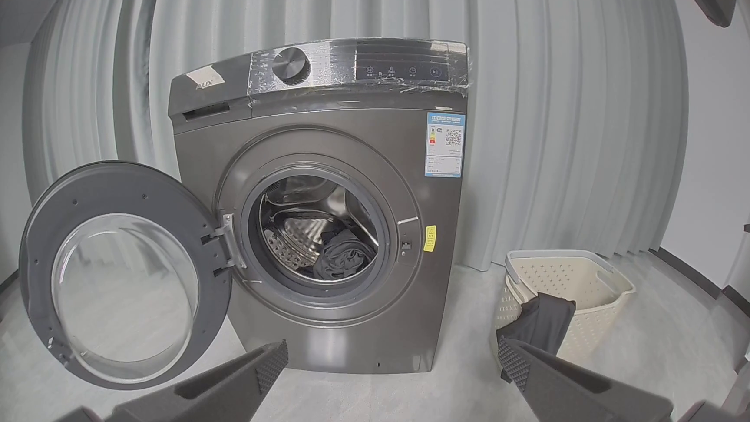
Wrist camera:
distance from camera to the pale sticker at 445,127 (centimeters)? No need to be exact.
About 36 centimeters
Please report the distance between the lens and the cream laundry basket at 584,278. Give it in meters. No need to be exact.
About 0.64 meters
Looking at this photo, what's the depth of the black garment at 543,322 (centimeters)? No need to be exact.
About 42 centimeters
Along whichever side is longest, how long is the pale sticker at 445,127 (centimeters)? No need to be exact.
About 11 centimeters
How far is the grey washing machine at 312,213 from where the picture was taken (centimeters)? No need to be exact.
About 74 centimeters
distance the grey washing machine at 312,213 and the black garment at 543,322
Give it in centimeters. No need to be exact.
About 73 centimeters
